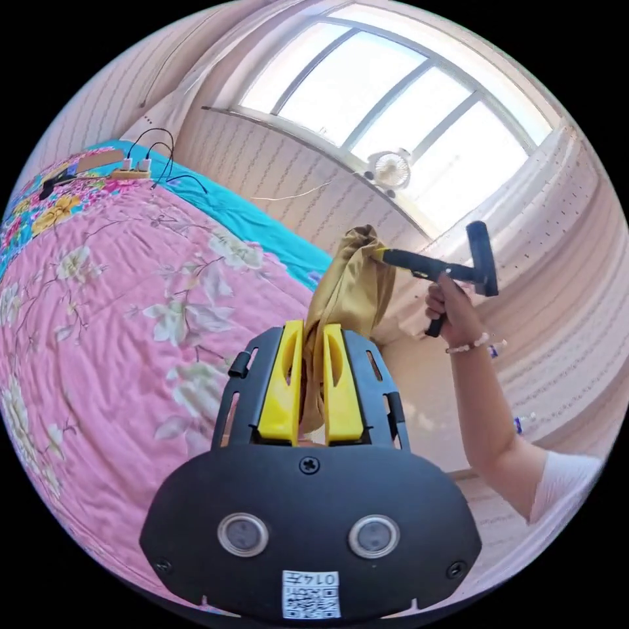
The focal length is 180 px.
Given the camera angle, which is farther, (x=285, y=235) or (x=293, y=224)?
(x=293, y=224)

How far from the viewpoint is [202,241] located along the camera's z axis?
1.235 feet

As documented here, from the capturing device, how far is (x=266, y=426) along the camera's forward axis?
6.1cm

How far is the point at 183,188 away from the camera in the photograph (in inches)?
17.25

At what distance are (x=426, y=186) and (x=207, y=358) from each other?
1.23m

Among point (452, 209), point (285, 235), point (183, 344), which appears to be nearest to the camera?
point (183, 344)

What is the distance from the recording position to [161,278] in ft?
0.90

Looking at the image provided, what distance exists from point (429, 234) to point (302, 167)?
2.721ft

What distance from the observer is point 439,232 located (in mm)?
852

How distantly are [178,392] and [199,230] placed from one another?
1.314 ft

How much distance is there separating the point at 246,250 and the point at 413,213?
96.4cm

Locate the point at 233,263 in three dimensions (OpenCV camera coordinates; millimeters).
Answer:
(-193, -133, 392)

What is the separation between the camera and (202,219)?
41.5 cm

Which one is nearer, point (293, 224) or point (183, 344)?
point (183, 344)

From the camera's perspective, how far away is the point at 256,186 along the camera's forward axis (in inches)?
38.89

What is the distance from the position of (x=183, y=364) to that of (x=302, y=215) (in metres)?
1.10

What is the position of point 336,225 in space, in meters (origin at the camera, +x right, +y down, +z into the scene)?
(0.119, -0.579, 1.032)

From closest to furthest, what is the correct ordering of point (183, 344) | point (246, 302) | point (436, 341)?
point (183, 344)
point (246, 302)
point (436, 341)

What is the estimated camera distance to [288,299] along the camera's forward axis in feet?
1.39

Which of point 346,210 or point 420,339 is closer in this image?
point 346,210

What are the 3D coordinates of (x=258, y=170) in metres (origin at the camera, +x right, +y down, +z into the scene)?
(-0.372, -0.960, 0.912)

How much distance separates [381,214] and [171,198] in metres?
0.99

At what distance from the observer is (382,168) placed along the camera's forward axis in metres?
0.75
